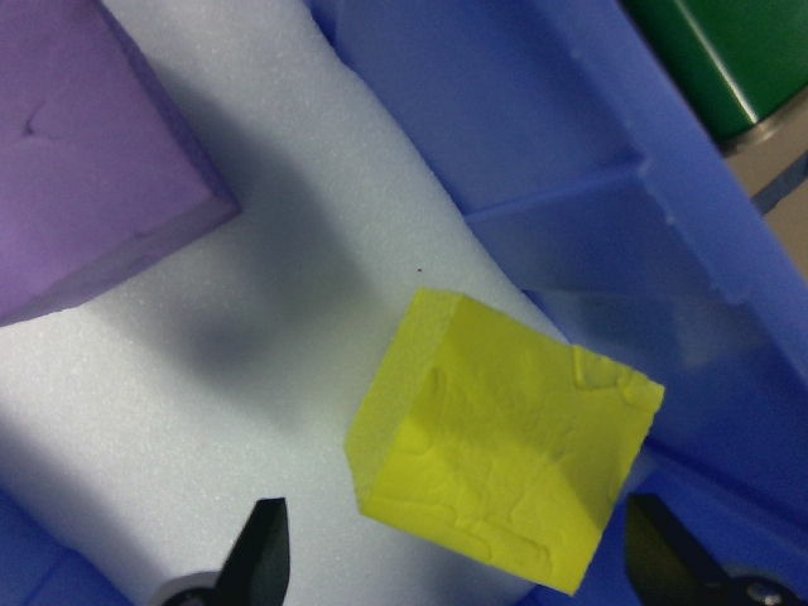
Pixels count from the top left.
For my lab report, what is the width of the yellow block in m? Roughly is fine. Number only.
0.08

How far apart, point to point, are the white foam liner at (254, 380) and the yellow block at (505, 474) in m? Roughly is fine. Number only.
0.09

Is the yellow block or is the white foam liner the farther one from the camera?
white foam liner

